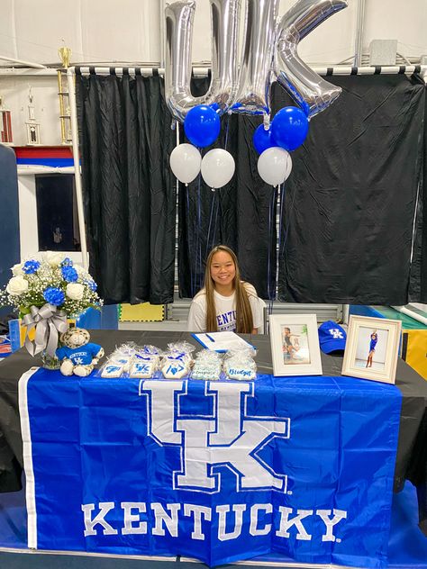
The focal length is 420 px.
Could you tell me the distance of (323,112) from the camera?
10.3 feet

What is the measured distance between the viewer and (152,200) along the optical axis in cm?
324

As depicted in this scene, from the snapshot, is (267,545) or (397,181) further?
(397,181)

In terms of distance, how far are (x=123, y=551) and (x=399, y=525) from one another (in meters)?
1.12

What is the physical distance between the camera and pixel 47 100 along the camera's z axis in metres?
4.00

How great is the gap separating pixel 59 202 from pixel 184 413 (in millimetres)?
3305

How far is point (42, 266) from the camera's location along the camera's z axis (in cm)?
159

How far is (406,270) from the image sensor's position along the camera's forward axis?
3.29 m

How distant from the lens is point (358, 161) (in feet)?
10.5

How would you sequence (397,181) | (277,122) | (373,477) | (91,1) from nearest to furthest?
(373,477) → (277,122) → (397,181) → (91,1)

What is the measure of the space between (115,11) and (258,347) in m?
3.48

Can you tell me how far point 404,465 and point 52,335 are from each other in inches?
53.8

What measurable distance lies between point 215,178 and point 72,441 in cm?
155

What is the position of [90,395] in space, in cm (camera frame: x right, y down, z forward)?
(-46, 41, 156)

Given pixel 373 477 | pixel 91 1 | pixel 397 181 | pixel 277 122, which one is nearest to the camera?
pixel 373 477

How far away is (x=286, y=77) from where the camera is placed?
7.29 ft

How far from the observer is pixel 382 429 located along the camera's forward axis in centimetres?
150

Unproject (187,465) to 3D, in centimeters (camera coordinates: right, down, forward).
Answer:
(-10, 68, 158)

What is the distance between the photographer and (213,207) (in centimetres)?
330

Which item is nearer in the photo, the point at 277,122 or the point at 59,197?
the point at 277,122

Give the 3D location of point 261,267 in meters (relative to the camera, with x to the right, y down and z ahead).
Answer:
(0.39, -0.13, 3.38)

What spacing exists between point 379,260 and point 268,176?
145 centimetres
